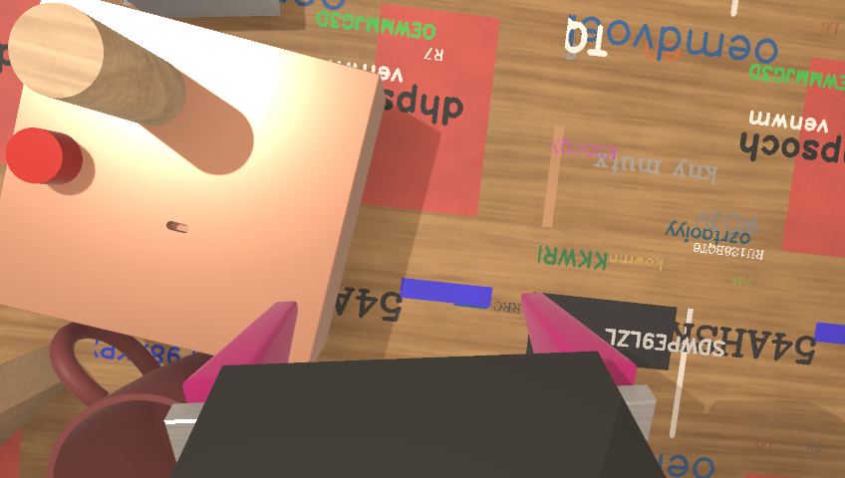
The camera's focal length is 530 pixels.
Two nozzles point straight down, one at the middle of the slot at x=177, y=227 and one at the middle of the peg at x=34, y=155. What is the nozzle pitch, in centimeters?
6.4 centimeters
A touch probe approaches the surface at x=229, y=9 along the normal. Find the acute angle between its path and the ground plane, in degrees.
0 deg
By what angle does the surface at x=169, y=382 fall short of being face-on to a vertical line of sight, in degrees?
88 deg
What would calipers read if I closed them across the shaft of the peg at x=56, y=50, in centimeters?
3.2 centimeters
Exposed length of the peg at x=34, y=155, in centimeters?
1.5 centimeters
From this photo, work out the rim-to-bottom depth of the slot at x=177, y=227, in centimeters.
0.6 centimeters
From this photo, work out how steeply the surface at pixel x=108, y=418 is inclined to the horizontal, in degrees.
87 deg
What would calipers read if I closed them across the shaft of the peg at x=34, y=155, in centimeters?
2.5 centimeters
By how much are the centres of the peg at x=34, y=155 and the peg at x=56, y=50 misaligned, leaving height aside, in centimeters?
5.5 centimeters
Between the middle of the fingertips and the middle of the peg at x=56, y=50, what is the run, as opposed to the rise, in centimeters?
14.7 centimeters
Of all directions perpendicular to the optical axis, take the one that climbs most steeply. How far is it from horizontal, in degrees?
4 deg
